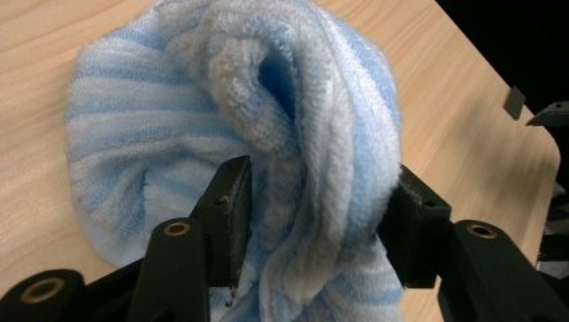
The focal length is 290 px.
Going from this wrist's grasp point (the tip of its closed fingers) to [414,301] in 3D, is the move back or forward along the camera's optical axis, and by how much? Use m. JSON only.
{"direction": "forward", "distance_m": 0.075}

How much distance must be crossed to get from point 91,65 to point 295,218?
101mm

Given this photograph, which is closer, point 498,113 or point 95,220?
point 95,220

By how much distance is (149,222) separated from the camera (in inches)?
4.63

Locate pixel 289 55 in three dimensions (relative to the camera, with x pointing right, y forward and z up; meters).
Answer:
(0.002, 0.078, 0.028)

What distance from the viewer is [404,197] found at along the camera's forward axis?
77 millimetres

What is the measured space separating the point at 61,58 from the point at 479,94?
0.358 m

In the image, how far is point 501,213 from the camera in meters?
0.255

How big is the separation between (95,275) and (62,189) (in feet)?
0.143

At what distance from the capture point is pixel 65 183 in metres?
0.133

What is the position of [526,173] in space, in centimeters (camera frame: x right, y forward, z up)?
(24.7, 29.2, -1.3)

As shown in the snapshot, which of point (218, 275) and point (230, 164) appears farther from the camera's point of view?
point (230, 164)

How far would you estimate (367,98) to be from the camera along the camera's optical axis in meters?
0.083

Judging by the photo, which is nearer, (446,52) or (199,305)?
(199,305)

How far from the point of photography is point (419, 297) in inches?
7.50

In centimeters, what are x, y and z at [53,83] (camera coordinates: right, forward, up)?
(-11.6, 14.5, 3.9)

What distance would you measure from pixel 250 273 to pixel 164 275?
49 mm

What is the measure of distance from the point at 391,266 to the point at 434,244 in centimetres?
2.0

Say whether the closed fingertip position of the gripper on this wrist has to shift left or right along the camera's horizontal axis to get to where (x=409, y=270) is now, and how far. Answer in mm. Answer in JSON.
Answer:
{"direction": "right", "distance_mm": 22}

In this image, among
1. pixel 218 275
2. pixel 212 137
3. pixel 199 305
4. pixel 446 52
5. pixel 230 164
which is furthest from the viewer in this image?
pixel 446 52

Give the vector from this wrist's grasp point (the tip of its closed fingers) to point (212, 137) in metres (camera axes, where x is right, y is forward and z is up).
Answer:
(-0.040, 0.008, 0.016)

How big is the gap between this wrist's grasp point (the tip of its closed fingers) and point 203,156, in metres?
0.047

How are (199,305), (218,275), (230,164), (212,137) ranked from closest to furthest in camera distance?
(199,305)
(218,275)
(230,164)
(212,137)

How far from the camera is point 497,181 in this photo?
26.8 cm

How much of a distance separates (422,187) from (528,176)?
30.0 centimetres

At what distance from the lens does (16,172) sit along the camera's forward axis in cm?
12.8

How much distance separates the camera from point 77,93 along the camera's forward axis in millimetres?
111
